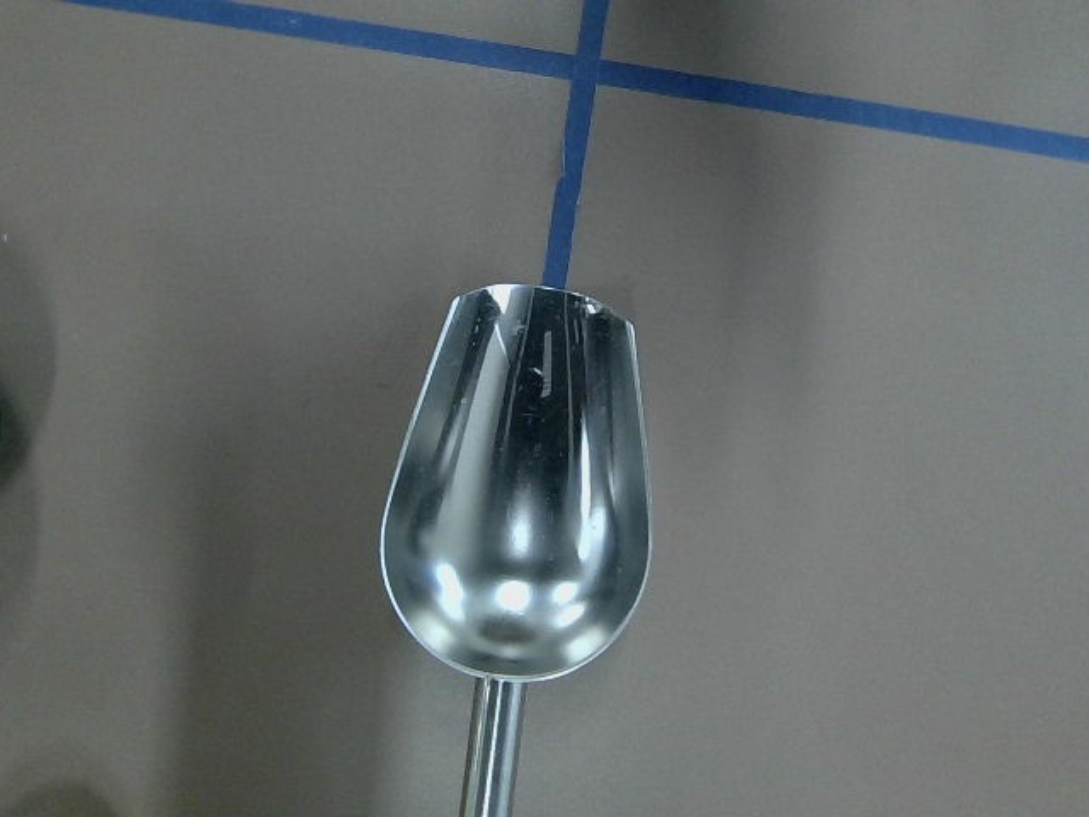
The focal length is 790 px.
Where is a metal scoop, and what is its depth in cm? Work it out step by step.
Position in the image: (519, 519)
Edge pixels: (380, 550), (650, 550)
Span in the image = 650 − 380 = 270 px
Actual span ≈ 10.4 cm
Distance from the camera = focal length × actual span ÷ span in the image = 790 × 10.4 ÷ 270 = 30.4 cm
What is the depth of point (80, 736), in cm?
32.1
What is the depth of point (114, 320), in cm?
31.6
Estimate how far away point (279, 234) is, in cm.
31.7
